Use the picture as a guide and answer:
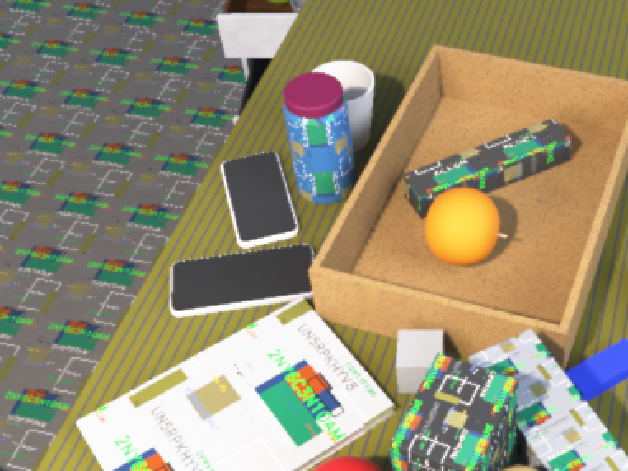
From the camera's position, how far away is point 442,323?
99.7cm

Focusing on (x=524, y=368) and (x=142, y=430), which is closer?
(x=524, y=368)

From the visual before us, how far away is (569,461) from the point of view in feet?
2.685

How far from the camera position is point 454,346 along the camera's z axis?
1.017 m

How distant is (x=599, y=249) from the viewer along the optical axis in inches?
41.53

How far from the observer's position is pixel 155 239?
2.378 m

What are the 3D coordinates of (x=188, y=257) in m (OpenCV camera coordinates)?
(-0.135, 0.024, 1.157)

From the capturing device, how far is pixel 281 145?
1265mm

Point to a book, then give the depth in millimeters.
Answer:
[233, 425], 985 millimeters

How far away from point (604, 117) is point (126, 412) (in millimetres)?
639

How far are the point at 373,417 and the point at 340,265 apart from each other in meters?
0.181

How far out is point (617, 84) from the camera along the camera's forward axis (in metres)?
1.165

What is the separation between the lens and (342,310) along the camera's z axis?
3.442ft

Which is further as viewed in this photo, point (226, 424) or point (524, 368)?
point (226, 424)

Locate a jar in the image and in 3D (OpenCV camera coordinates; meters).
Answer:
(320, 137), at (0.008, -0.104, 1.108)

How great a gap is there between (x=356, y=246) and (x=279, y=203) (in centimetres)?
11.9

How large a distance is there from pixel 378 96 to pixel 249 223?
26.2 cm

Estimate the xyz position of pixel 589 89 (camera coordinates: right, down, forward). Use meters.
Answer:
(0.323, -0.172, 1.187)
